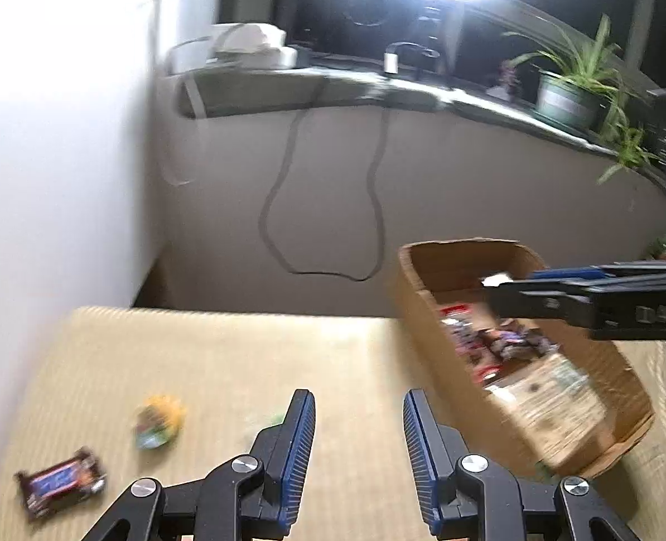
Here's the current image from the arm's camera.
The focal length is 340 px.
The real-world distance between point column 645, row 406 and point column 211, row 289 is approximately 735 mm.
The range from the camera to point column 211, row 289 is 690 mm.
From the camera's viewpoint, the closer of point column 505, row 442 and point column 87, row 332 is point column 505, row 442.
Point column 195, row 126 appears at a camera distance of 497 mm.
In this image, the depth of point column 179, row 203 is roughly 576 mm.
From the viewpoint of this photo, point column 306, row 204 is 585 mm away.
